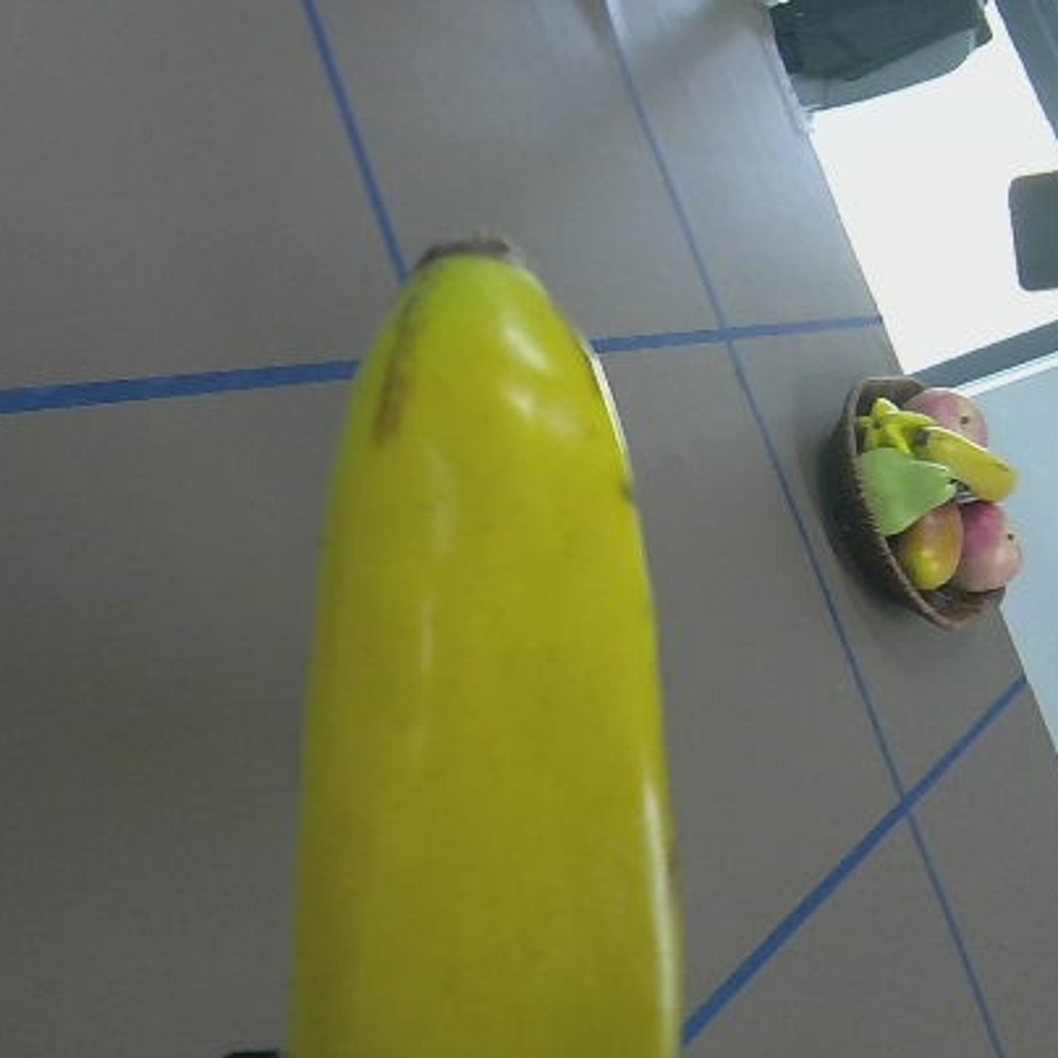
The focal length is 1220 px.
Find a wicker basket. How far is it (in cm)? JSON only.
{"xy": [949, 608], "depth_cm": 106.2}
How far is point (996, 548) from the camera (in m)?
1.05
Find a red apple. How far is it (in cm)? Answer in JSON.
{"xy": [991, 559], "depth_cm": 105.1}
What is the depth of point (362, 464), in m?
0.14
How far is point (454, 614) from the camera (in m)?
0.12
